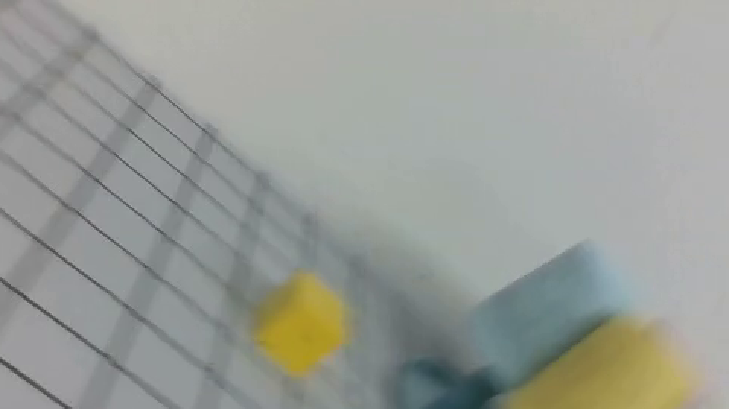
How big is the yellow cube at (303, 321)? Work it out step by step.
Real size ≈ 4.9 cm
Opposite edges: (269, 356), (333, 292)
Apparent size = √((333 − 269)² + (356 − 292)²) = 91 px
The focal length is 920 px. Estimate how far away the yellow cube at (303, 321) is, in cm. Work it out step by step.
Depth = focal length × real size ÷ apparent size = 920 × 4.9 ÷ 91 = 49.5 cm
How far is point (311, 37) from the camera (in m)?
0.648
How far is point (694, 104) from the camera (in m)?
0.689
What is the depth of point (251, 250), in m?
0.580
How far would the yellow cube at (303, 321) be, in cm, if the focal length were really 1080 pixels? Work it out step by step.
Depth = focal length × real size ÷ apparent size = 1080 × 4.9 ÷ 91 = 58.2 cm
